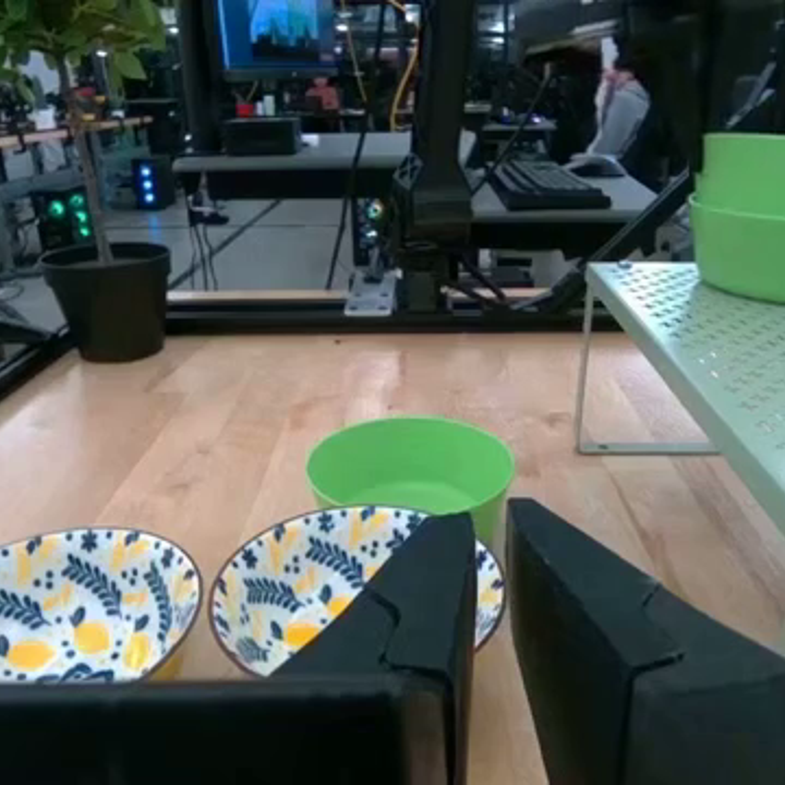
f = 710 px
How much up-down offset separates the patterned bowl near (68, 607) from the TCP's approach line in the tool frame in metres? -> 0.143 meters down
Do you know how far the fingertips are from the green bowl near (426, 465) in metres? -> 0.341 meters
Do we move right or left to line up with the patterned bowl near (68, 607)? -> left
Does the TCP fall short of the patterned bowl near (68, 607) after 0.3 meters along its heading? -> no
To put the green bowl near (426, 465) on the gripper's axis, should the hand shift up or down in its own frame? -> down
